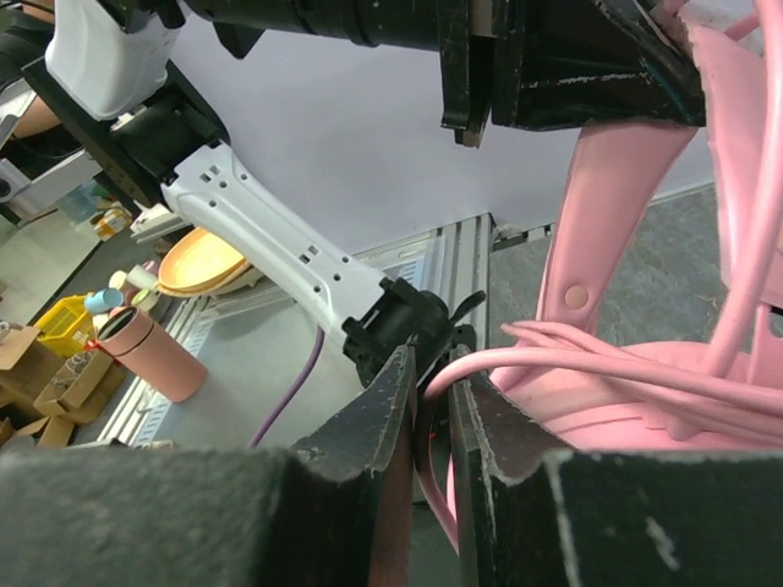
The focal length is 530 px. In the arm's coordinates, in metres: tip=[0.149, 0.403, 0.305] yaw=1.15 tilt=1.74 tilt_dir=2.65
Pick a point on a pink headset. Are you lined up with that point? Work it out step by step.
Pink headset: pixel (781, 410)
Spot straight below the gripper: below the image
Gap right in the image ≈ 0.073 m
Gap up in the image ≈ -0.041 m (measured in the arm's xy plane; from this camera angle, the point appears above the landing spot)
Image right, in the arm's axes = (cos(yaw), sin(yaw)) = (cos(1.15), sin(1.15)) = (0.408, 0.913)
Image up, in the arm's axes = (-sin(yaw), cos(yaw)) = (-0.913, 0.408)
Move = gap right × image right + gap up × image up = 0.073 × (0.408, 0.913) + (-0.041) × (-0.913, 0.408) = (0.067, 0.050) m
New position = tip + move = (0.149, 0.403) + (0.067, 0.050) = (0.216, 0.453) m
Distance to move = √(0.067² + 0.050²) = 0.084 m
Lined up (within 0.02 m)? 0.084 ≥ 0.02, so no
